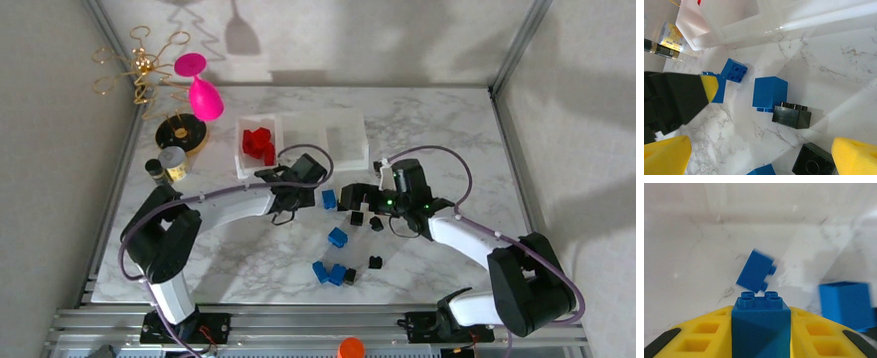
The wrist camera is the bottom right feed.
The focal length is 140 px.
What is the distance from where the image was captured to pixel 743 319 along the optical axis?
7.6 cm

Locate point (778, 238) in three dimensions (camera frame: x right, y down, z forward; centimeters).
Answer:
(1.9, -3.2, 14.8)

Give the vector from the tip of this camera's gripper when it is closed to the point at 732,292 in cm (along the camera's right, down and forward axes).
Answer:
(-2.8, -0.7, 4.8)

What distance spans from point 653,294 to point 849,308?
0.180 metres

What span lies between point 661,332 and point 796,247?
15.8 centimetres

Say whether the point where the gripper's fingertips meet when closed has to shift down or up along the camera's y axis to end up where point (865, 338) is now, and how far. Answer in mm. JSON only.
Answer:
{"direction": "down", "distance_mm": 44}

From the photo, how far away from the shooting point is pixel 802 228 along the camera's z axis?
0.150m

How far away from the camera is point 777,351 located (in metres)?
0.078

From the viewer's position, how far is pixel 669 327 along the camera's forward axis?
13.7 centimetres

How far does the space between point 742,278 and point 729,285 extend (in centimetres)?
3.5

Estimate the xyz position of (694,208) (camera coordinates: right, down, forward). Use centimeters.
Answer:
(-6.5, -6.1, 14.1)

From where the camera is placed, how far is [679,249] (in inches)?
5.49

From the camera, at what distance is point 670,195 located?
13.9 centimetres

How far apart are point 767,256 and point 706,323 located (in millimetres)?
67

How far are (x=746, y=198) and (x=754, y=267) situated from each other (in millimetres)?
78

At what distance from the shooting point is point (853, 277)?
154mm

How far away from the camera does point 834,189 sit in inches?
6.03

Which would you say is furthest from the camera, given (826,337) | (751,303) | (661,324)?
(661,324)

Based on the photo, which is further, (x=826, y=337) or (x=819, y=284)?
(x=819, y=284)

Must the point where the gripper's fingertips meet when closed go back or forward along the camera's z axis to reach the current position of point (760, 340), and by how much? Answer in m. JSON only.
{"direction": "back", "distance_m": 0.019}

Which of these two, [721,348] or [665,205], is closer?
[721,348]

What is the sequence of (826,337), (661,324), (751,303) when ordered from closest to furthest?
(826,337) → (751,303) → (661,324)

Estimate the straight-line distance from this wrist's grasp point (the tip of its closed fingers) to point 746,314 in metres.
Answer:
0.021

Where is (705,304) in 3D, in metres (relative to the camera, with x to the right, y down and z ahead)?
(-0.054, 0.034, 0.140)

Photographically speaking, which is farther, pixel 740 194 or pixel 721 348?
pixel 740 194

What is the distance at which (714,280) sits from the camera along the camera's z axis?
142 millimetres

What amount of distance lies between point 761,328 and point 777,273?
0.078m
